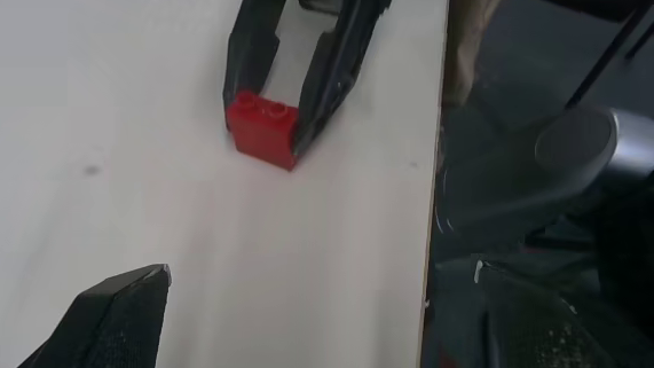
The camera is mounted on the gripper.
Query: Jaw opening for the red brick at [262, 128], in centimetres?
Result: Probably around 3.5 cm.
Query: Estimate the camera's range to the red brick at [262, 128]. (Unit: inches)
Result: Close to 8.3 in.
